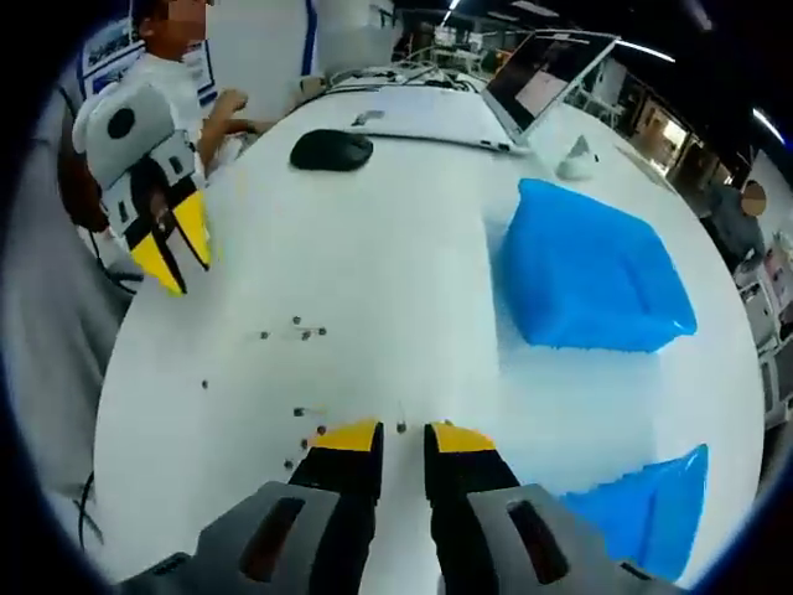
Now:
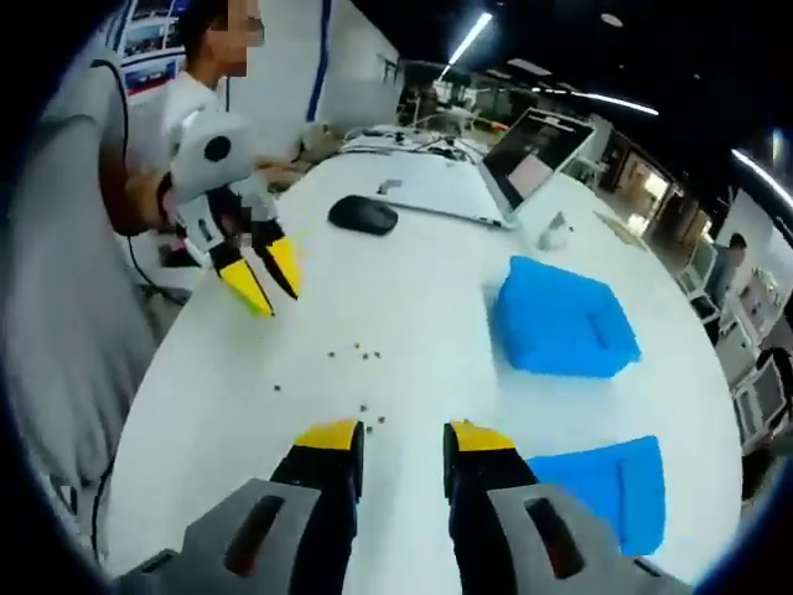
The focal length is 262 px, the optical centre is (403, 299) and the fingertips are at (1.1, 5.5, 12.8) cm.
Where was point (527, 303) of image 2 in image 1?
[545, 243]
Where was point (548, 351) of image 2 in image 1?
[574, 312]
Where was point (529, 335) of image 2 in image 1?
[549, 289]
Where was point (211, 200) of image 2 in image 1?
[132, 177]
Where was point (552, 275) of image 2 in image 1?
[577, 206]
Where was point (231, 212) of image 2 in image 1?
[159, 185]
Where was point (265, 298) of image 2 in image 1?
[176, 273]
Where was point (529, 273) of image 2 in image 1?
[547, 202]
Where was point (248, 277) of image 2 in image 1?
[156, 254]
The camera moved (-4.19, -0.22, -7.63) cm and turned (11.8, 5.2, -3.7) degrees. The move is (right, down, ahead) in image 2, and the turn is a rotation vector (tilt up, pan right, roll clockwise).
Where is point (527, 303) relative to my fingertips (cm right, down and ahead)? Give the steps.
Same point in image 1: (545, 243)
Lens distortion: too large to triangulate
Depth by eye ≈ 29.0 cm
Right of the camera ≈ 14.9 cm
Down from the camera ≈ 0.5 cm
From the fingertips = (right, down, depth) − fingertips = (14.9, 0.5, 29.0) − (1.1, 5.5, 12.8) = (13.8, -5.0, 16.2) cm
If I closed now, would that point be between the fingertips? no
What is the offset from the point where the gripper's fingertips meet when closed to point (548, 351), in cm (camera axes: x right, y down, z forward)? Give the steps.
Same point in image 1: (574, 312)
Lens distortion: too large to triangulate
Depth by eye ≈ 20.6 cm
Right of the camera ≈ 13.0 cm
Down from the camera ≈ 4.7 cm
From the fingertips = (right, down, depth) − fingertips = (13.0, 4.7, 20.6) − (1.1, 5.5, 12.8) = (11.9, -0.8, 7.8) cm
If I closed now, would that point be between the fingertips? no
